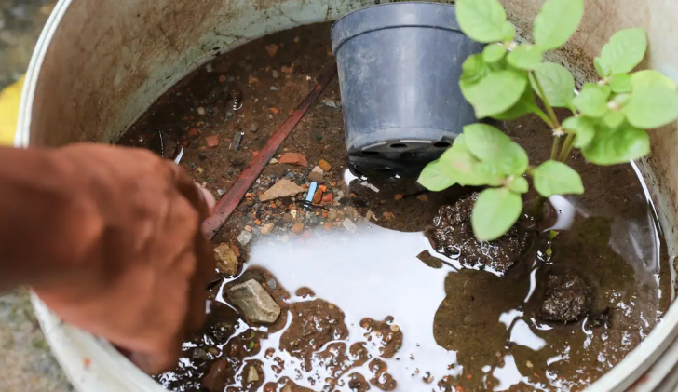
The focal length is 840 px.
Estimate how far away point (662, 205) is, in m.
0.57
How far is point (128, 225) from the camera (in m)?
0.39
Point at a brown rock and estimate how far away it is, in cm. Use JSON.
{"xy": [254, 302], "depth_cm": 53.3}
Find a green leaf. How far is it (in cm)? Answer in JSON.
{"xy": [616, 145], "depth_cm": 45.5}
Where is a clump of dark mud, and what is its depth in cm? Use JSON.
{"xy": [467, 243], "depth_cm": 55.0}
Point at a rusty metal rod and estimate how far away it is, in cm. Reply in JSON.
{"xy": [262, 158], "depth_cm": 59.3}
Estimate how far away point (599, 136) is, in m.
0.46
